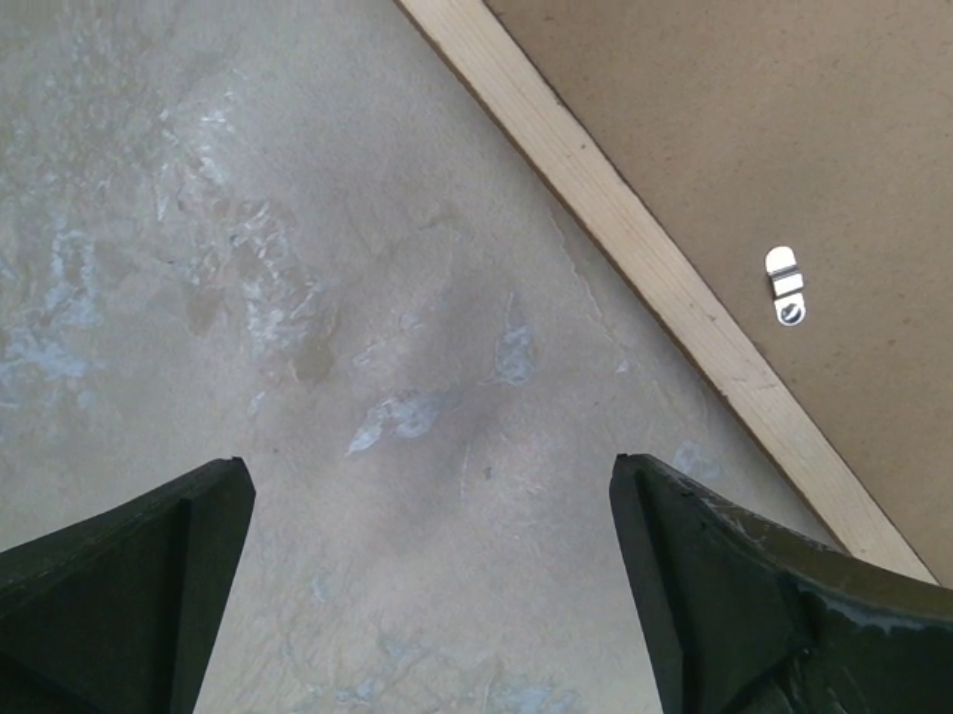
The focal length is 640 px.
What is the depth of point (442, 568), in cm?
22.1
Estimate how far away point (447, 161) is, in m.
0.18
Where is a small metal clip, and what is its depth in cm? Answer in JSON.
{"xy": [779, 261], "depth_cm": 18.9}
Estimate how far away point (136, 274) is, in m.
0.19
